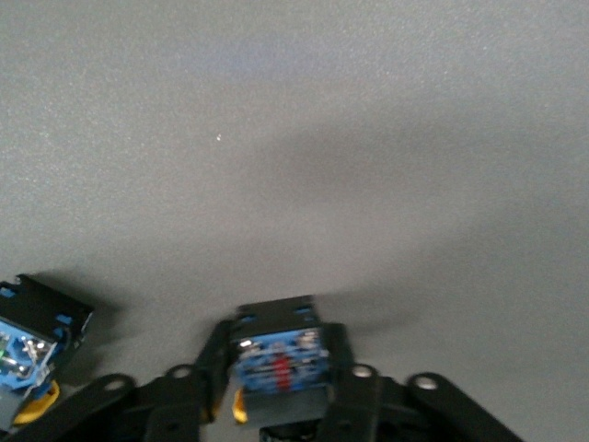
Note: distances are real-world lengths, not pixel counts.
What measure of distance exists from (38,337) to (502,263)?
0.617ft

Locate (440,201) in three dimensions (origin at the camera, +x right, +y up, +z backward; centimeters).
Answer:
(6.0, 0.9, -15.0)

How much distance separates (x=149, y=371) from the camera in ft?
0.515

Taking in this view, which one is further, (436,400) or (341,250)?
(341,250)

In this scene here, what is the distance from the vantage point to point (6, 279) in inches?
5.65

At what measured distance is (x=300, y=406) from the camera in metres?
0.134

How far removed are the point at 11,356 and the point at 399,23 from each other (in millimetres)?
184

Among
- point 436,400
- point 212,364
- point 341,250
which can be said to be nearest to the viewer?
point 436,400

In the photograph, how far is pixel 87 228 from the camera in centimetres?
14.2

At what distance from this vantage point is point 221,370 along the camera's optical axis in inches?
5.45

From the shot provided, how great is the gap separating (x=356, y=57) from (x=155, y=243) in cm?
10.8

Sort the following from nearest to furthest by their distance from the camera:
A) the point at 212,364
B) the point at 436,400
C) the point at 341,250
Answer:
the point at 436,400 → the point at 212,364 → the point at 341,250

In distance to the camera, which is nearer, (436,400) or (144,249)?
(436,400)

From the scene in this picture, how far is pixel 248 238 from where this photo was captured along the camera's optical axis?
14.8 cm

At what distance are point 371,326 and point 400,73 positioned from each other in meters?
0.108

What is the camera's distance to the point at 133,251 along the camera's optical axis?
0.145 m

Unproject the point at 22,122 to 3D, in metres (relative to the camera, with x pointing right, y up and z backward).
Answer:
(-0.103, 0.037, -0.132)

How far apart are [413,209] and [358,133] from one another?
0.130ft

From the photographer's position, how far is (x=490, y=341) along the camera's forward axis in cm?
16.7

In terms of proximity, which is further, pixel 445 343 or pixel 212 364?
pixel 445 343

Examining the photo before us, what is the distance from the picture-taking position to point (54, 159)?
135mm

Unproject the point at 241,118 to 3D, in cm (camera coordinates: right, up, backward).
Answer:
(-2.1, 4.0, -13.8)

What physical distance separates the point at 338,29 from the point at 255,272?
0.101m
